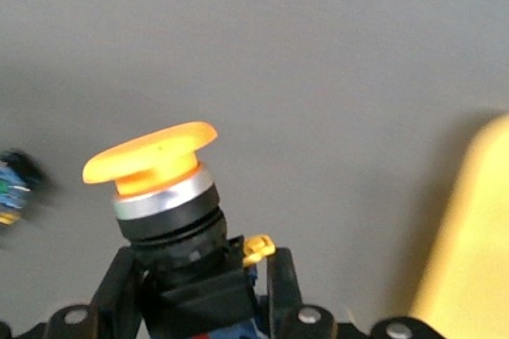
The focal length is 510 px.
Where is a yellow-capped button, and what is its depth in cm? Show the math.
Location: (147, 164)
Edges: (87, 183), (202, 147)
Span in the image = √((202 - 87)² + (183 - 147)²) = 121 px
Actual span ≈ 3.3 cm
Depth = focal length · actual span / span in the image = 510 · 3.3 / 121 = 13.9 cm
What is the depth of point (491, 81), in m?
0.345
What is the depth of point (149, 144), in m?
0.136
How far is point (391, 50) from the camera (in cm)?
34.8
